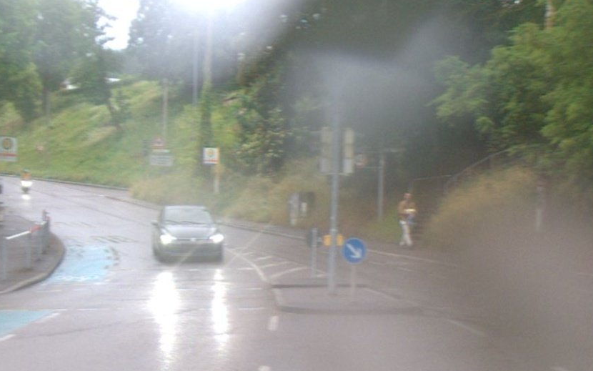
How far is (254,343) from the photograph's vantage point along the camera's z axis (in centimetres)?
1405

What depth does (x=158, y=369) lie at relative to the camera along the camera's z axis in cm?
1201

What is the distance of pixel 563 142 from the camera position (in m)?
27.5

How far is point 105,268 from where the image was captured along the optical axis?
28.0 m

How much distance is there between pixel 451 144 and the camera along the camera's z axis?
154ft

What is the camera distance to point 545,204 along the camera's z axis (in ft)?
108

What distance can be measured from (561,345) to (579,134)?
1443 centimetres

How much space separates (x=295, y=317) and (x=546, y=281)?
10.5 metres

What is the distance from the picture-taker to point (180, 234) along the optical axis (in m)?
31.3

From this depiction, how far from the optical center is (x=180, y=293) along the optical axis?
73.1 ft

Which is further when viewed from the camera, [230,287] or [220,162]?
[220,162]

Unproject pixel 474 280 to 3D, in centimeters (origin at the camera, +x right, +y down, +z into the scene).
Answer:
(402, 205, 2616)

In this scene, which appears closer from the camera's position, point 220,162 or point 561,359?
point 561,359

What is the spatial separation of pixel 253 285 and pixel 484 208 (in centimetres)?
1342

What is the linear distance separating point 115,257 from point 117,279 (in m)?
6.07

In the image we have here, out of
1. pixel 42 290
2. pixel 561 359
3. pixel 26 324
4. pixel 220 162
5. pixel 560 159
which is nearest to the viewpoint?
pixel 561 359

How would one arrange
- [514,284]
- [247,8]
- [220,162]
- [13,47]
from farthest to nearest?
[220,162] > [247,8] > [13,47] > [514,284]

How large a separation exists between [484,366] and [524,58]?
2031 cm

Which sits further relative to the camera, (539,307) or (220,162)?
(220,162)

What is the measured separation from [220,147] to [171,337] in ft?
179

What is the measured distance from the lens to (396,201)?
147ft

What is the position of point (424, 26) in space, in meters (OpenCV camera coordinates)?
(4.65, -5.53, 42.48)

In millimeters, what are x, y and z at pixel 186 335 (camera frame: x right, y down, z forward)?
(-1480, 1912, 15362)
